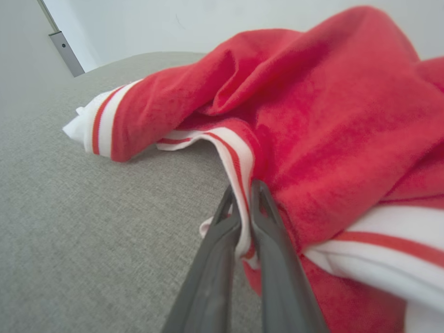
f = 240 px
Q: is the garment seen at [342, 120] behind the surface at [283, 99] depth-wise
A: No.
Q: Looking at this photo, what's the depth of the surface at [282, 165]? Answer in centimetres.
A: 11 cm.
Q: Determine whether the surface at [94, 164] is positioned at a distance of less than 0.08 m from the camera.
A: No.
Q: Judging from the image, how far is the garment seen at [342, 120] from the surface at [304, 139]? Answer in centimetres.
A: 2 cm.
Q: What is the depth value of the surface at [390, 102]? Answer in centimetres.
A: 8 cm.
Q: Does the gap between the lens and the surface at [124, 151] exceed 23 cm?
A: No.
